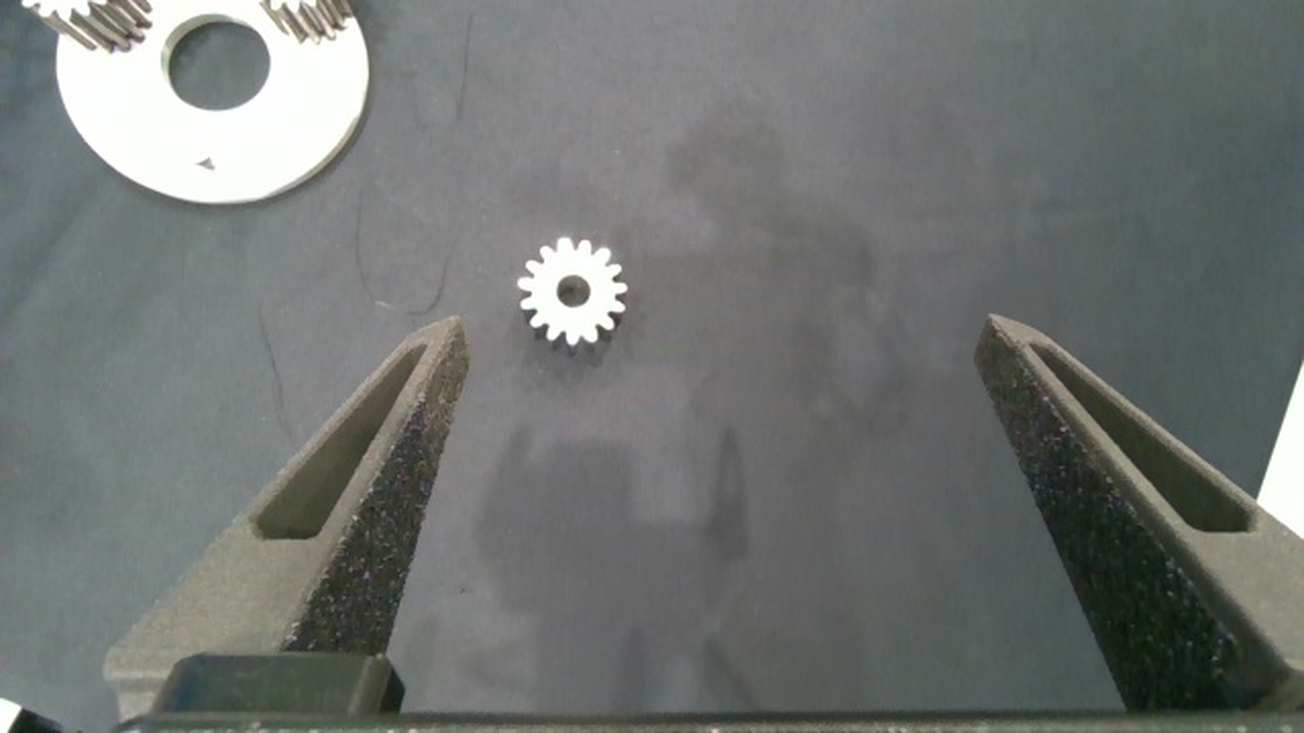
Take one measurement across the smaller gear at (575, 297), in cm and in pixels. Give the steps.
Real span ≈ 4.7 cm
Edge pixels: (552, 249), (596, 338)
Span in the image = √((596 − 552)² + (338 − 249)²) = 99 px
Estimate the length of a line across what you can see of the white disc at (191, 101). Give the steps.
Real span ≈ 13.4 cm
Edge pixels: (64, 101), (363, 101)
Span in the image = 363 − 64 = 299 px
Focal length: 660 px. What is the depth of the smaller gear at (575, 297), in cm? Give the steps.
Distance = focal length × real span ÷ span in the image = 660 × 4.7 ÷ 99 = 31.3 cm
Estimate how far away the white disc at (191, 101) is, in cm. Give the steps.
Distance = focal length × real span ÷ span in the image = 660 × 13.4 ÷ 299 = 29.6 cm
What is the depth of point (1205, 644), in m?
0.071
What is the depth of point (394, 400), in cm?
10.2
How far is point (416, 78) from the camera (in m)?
0.336
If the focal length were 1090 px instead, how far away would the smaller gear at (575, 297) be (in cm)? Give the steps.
Distance = focal length × real span ÷ span in the image = 1090 × 4.7 ÷ 99 = 51.7 cm
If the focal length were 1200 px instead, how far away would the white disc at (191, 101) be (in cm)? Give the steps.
Distance = focal length × real span ÷ span in the image = 1200 × 13.4 ÷ 299 = 53.8 cm
